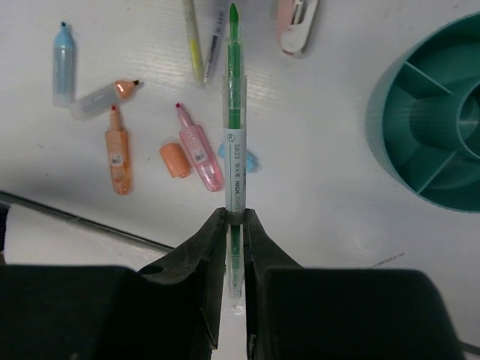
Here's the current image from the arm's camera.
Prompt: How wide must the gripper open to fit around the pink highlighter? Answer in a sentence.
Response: In reality, the pink highlighter is 1.2 in wide.

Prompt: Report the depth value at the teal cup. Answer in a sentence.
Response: The teal cup sits 9.2 in from the camera.

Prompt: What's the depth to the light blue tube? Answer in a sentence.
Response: The scene depth at the light blue tube is 14.4 in.

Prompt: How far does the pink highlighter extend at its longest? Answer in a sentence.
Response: The true length of the pink highlighter, not its pixel size, is 4.5 in.

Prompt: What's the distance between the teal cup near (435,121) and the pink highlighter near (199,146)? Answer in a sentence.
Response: In the real scene, the teal cup and the pink highlighter are separated by 9.3 in, point to point.

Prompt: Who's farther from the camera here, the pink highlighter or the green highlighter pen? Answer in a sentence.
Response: Between the green highlighter pen and the pink highlighter, the one that lies farther from the camera is the pink highlighter.

